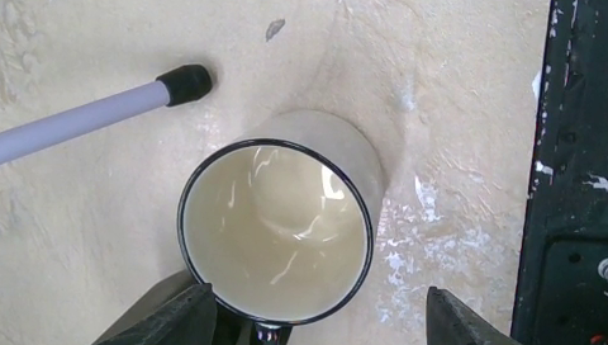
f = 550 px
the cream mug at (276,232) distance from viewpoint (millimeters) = 333
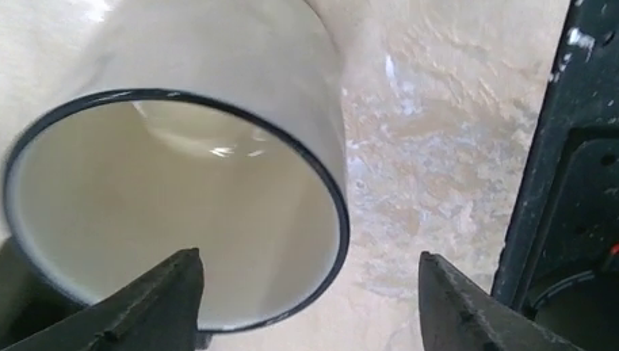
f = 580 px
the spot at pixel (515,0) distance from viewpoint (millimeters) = 196
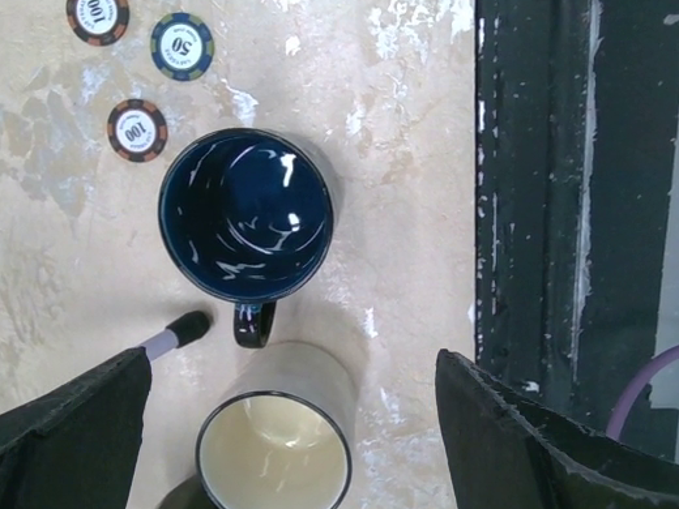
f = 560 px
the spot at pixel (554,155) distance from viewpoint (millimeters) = 338
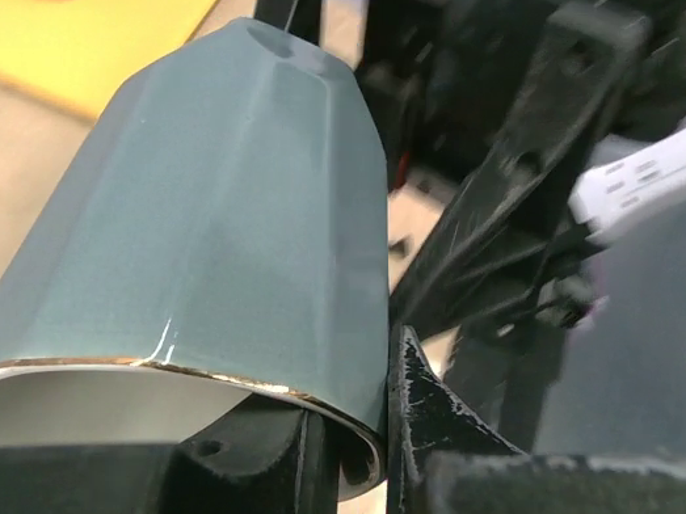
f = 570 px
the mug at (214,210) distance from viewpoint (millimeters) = 92
